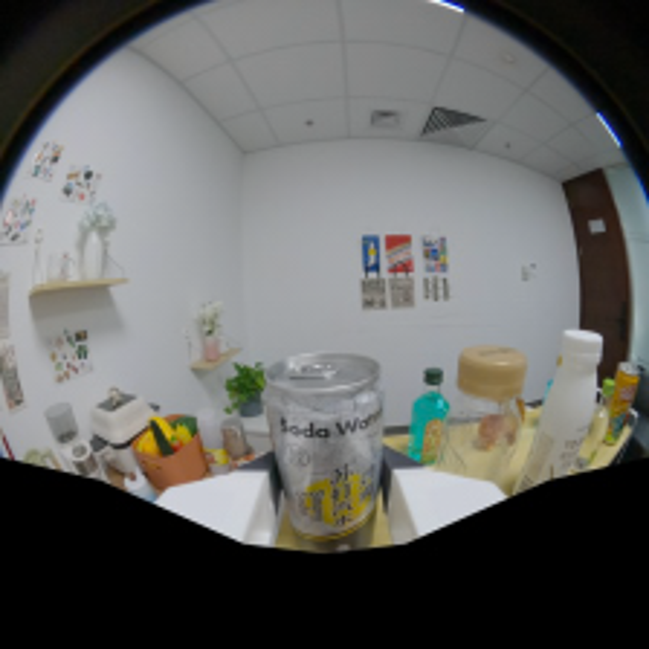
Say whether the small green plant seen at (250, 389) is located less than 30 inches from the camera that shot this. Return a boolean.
false
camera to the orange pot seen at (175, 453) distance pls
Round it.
19 inches
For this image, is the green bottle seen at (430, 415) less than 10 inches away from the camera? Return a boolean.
true
